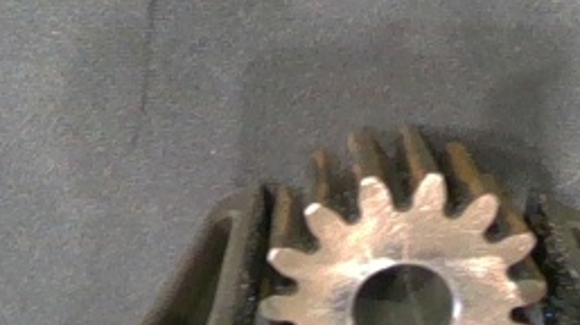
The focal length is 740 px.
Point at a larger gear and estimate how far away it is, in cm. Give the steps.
Pixel: (378, 317)
Edge pixels: (269, 259), (539, 297)
Span in the image = √((539 - 269)² + (297 - 259)²) = 273 px
Actual span ≈ 4.2 cm
Depth = focal length · actual span / span in the image = 740 · 4.2 / 273 = 11.4 cm
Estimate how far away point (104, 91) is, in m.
0.118
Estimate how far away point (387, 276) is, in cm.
12.0
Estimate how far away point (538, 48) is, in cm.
11.9
